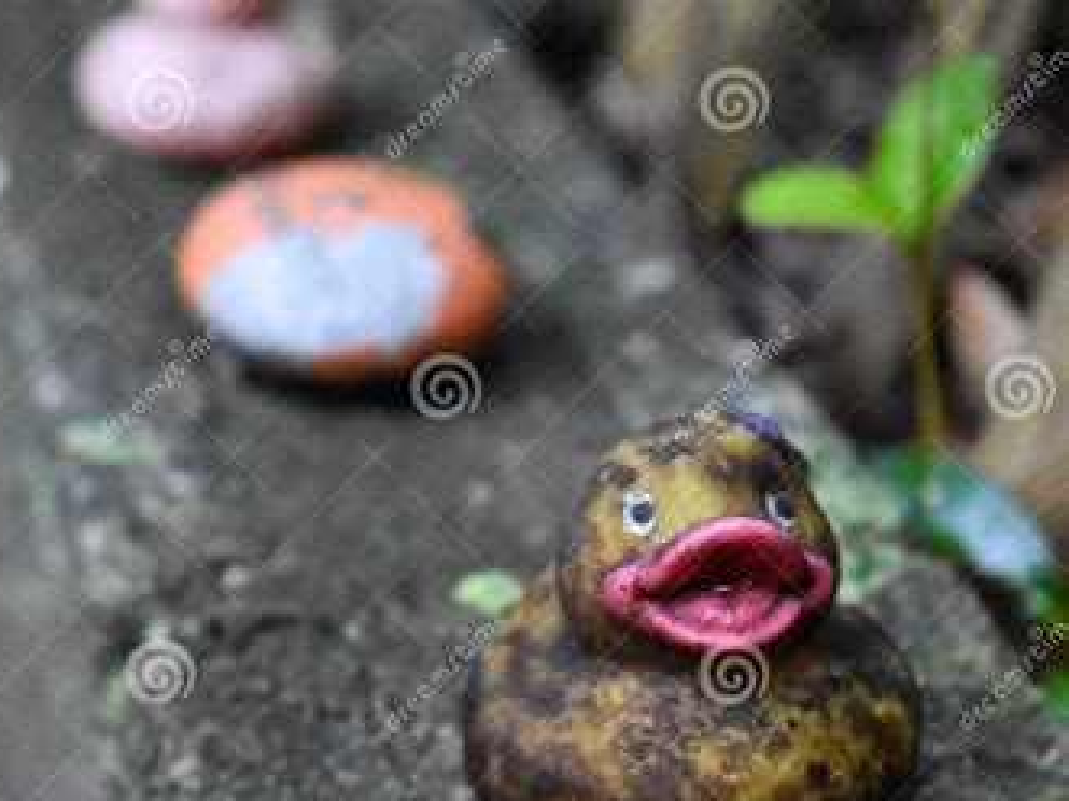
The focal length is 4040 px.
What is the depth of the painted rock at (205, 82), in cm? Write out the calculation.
Edge pixels: (72, 77), (333, 90)
Physical size ≈ 5.8 cm
Size in pixels = √((333 − 72)² + (90 − 77)²) = 261 px
Distance = focal length × physical size ÷ size in pixels = 4040 × 5.8 ÷ 261 = 89.8 cm
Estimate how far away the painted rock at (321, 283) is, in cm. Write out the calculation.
Edge pixels: (175, 272), (507, 275)
Physical size ≈ 6.8 cm
Size in pixels = √((507 − 175)² + (275 − 272)²) = 332 px
Distance = focal length × physical size ÷ size in pixels = 4040 × 6.8 ÷ 332 = 82.7 cm
